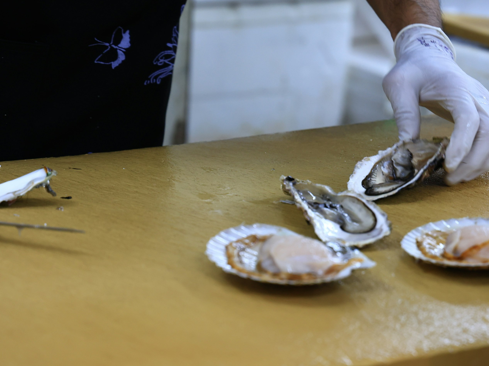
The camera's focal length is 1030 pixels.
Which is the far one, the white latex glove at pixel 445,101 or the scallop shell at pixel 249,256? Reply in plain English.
Probably the white latex glove.

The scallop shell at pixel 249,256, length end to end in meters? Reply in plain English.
My estimate is 0.112 m.

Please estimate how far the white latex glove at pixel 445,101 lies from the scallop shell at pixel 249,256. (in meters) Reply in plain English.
It's about 0.274 m.

